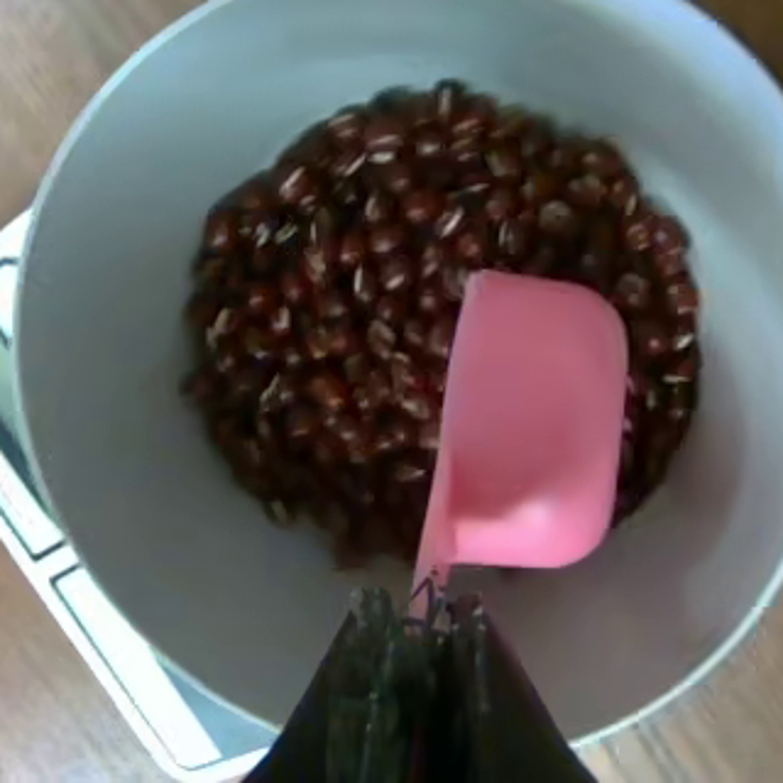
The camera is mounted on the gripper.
Taking its longest dimension, the pink scoop measures about 4.5 cm.
The real-world distance between the white bowl at 554,33 and the pink scoop at 537,363 is approximately 4.8 cm.
The pink scoop is approximately 2.8 cm in width.
As far as I can tell, the pink scoop is 12.1 cm from the camera.
